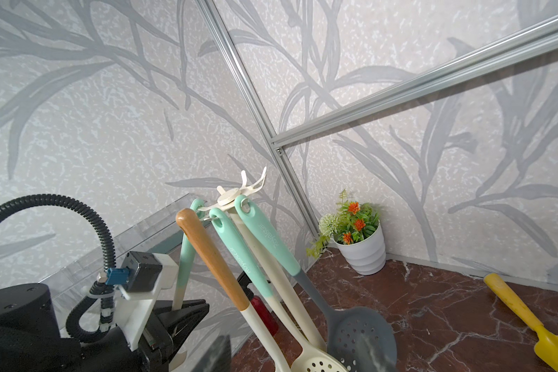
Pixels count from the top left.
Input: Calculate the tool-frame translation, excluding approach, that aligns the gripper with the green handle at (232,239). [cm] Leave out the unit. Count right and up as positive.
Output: (-6.4, -4.9)
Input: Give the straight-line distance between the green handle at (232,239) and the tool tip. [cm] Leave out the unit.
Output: 17.0
